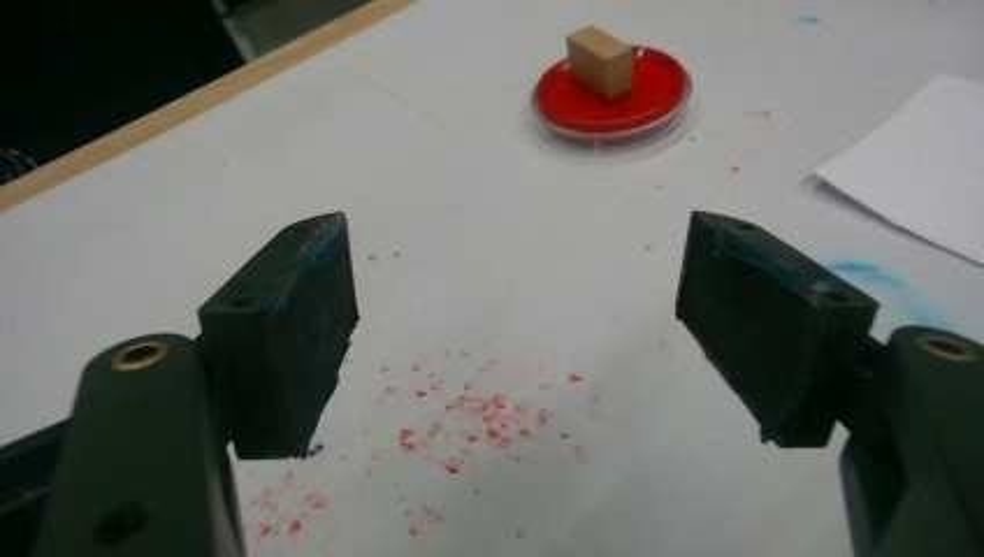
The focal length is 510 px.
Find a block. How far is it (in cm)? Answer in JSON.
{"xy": [599, 61], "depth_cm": 23.4}
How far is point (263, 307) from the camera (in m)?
0.073
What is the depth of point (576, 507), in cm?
14.6
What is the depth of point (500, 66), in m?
0.320
